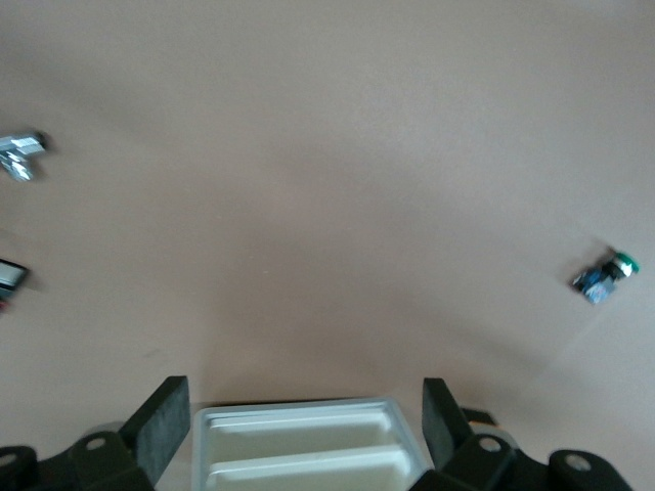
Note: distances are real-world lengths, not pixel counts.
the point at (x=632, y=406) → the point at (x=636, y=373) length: 10 centimeters
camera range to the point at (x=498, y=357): 63 centimeters
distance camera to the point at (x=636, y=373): 73 centimeters
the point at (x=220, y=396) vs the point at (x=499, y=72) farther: the point at (x=220, y=396)
